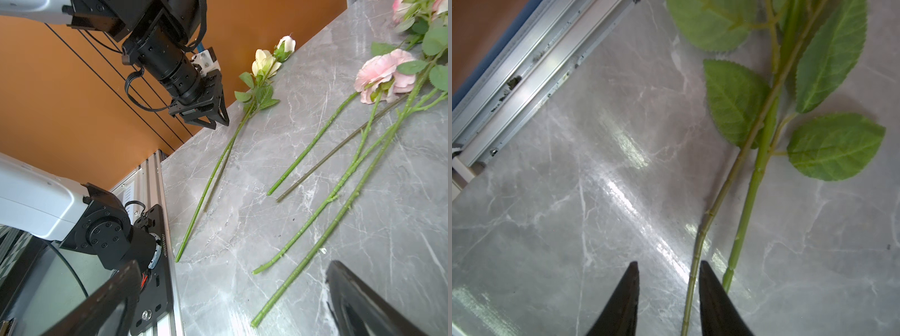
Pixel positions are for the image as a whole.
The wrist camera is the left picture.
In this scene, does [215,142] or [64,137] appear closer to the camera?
[215,142]

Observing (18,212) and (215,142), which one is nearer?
(18,212)

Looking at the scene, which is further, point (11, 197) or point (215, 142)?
point (215, 142)

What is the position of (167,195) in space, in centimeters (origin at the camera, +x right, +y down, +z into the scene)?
(-12.6, 5.7, 43.2)

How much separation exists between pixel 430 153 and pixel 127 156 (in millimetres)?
637

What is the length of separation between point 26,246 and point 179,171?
1.656ft

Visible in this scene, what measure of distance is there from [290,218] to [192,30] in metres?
0.284

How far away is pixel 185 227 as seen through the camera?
1.137ft

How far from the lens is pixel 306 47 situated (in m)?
0.476

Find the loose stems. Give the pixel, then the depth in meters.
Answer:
(313, 142), 0.293 meters

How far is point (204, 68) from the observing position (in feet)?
1.186

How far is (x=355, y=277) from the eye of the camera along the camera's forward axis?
7.6 centimetres

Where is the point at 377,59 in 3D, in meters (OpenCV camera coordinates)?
(0.214, -0.141, 0.246)

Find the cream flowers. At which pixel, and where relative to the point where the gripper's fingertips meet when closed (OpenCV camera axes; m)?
[263,62], offset (0.098, -0.298, 0.369)

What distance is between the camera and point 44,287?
1.588 feet

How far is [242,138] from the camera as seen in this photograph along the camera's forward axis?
0.403 metres

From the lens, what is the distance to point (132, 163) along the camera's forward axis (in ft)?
1.932

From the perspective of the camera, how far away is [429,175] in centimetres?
19.4

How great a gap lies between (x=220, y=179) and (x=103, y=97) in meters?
0.354
